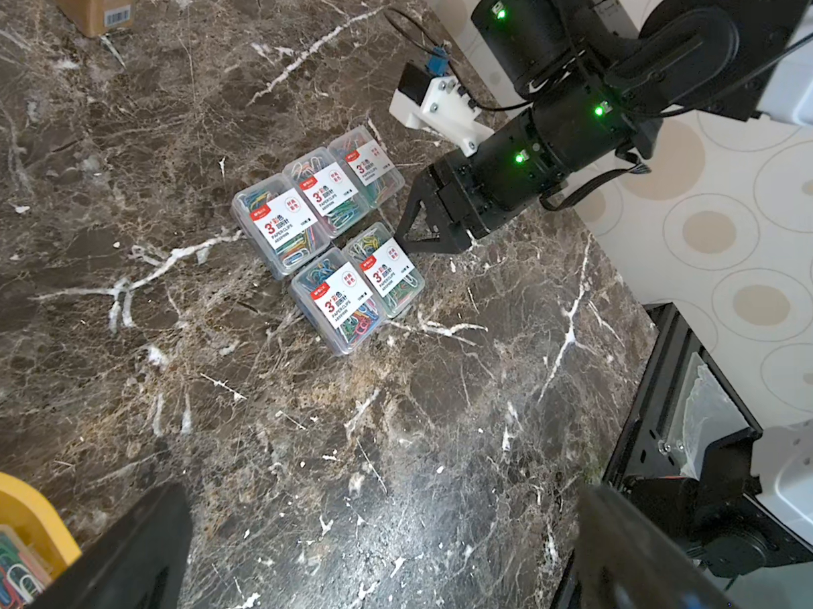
Give the straight-line distance between the marble at pixel (17, 305) and the tool tip. Use millimetres. Return JSON.
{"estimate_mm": 277}

